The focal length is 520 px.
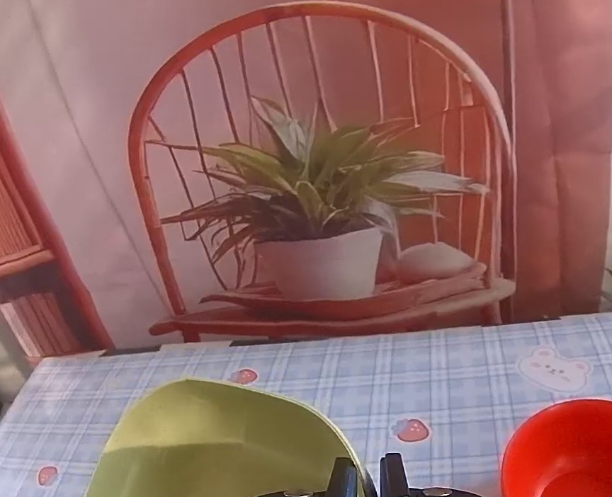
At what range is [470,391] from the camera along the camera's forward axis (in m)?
0.42

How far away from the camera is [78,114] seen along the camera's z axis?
547 millimetres

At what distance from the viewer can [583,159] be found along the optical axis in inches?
19.78

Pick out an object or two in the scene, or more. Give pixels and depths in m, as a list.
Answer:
- red bowl (593, 473): 0.303 m
- green plate (222, 459): 0.181 m

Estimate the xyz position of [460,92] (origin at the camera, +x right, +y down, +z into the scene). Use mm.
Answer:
(144, -156, 487)

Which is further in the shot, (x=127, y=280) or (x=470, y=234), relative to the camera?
(x=127, y=280)

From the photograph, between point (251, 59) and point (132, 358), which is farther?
point (132, 358)

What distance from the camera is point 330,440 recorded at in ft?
0.51

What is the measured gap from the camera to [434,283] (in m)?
0.61

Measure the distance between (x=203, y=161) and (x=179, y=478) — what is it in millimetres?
425

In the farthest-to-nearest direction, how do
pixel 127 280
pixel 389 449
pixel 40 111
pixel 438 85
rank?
pixel 127 280, pixel 40 111, pixel 438 85, pixel 389 449

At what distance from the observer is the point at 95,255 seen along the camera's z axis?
643mm

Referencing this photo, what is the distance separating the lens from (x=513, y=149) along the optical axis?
0.51 m

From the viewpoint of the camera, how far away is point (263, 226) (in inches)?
23.36

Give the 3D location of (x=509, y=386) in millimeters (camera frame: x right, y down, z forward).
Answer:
(172, 114, 415)

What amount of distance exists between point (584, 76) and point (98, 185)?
0.54 metres

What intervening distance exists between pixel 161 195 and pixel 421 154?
287 mm

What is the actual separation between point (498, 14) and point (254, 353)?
0.41m
